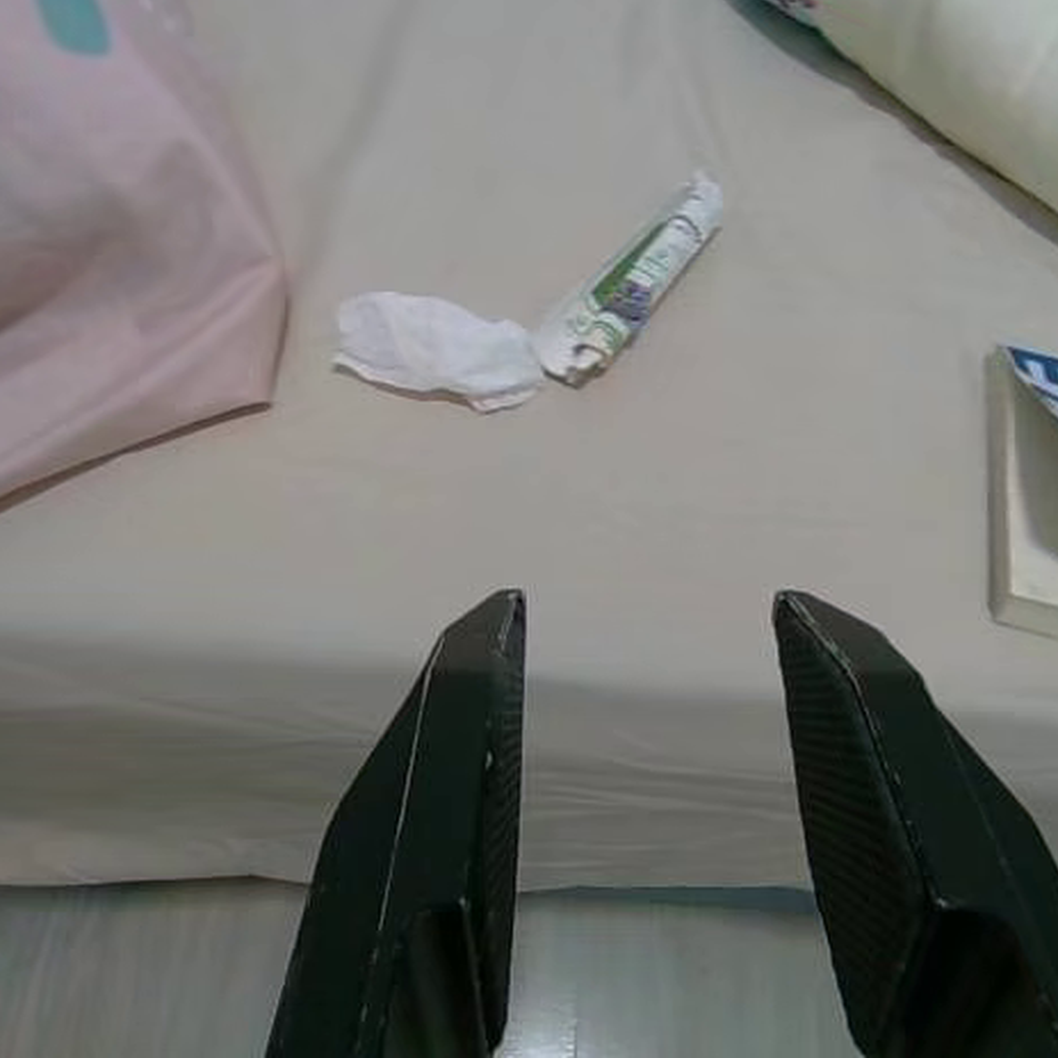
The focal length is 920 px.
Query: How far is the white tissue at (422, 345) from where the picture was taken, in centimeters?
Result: 43.1 cm
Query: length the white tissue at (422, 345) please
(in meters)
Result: 0.100 m
